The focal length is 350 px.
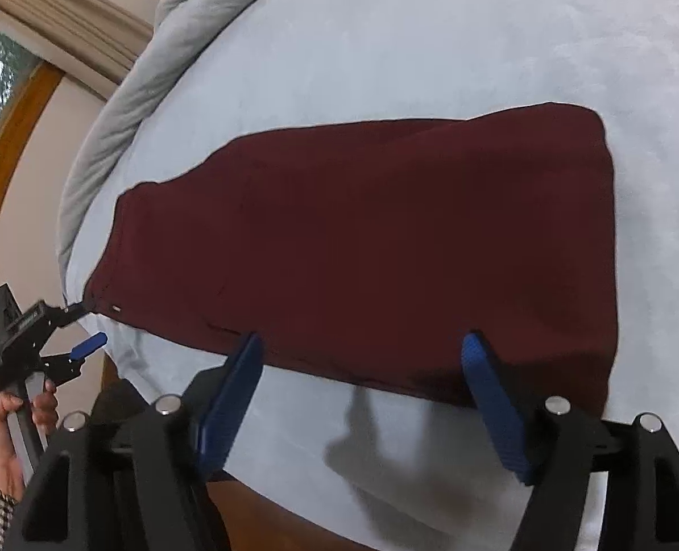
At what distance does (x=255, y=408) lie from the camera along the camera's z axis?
0.260 m

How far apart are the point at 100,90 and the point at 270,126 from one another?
1.222 meters

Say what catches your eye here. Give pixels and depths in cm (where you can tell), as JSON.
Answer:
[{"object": "pale blue bed sheet", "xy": [531, 19], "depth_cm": 20.0}, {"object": "dark red pants", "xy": [394, 240]}]

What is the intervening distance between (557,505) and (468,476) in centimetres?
13.8

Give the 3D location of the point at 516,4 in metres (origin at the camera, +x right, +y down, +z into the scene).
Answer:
(0.155, -0.239, 0.212)

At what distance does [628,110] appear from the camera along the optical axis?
145 millimetres

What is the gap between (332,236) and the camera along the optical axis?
0.748 ft

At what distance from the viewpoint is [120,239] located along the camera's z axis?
1.357 feet

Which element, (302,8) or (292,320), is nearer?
(292,320)

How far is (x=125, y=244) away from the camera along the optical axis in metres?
0.398

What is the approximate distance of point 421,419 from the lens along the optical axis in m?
0.186

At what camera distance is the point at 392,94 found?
26.6 cm

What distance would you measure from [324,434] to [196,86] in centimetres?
63.5

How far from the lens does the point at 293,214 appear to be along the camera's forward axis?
25.7cm

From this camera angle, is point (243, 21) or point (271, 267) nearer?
point (271, 267)

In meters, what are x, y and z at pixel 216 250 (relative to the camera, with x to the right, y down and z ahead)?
(-0.109, -0.021, 0.300)

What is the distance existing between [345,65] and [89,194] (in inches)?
27.98
